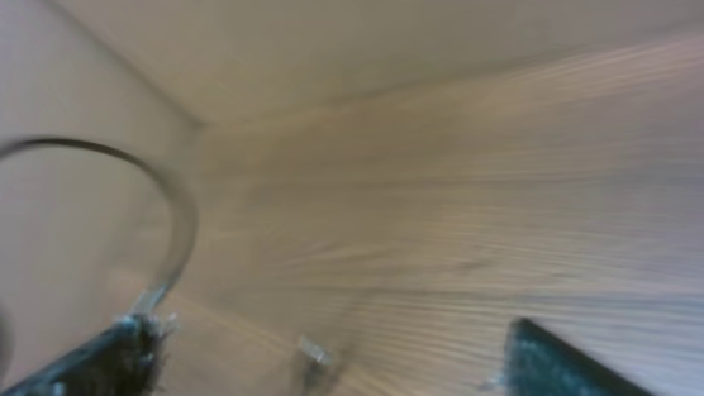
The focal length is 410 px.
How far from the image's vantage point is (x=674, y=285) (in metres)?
0.285

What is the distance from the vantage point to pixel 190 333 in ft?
1.915

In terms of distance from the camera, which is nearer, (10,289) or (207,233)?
(207,233)

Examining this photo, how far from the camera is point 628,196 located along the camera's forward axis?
1.090ft

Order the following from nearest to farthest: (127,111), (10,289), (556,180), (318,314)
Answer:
(556,180) < (318,314) < (10,289) < (127,111)

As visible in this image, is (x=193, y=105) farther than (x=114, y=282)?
Yes

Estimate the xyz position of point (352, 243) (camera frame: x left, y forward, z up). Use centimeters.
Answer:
(0.0, 48.8, -5.4)

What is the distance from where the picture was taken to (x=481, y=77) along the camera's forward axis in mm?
509

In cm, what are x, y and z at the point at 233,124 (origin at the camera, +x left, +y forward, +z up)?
(26.3, 89.9, 16.3)

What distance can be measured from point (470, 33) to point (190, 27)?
1.541 feet

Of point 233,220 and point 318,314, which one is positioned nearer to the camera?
point 318,314

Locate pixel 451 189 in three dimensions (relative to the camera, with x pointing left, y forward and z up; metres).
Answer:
(-0.106, 0.444, 0.010)

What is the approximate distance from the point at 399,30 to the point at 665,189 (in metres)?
0.332

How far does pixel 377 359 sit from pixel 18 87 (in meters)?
0.904

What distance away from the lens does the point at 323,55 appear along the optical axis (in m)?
0.607

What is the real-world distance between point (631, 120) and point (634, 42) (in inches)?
3.94

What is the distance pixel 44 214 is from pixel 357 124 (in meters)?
0.708

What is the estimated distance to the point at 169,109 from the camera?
3.357 ft

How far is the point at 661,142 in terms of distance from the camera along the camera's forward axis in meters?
0.340

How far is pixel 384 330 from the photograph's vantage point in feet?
1.311

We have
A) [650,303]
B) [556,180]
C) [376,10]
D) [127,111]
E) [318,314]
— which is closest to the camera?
[650,303]

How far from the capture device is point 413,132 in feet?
1.735

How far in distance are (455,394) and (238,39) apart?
0.587 m
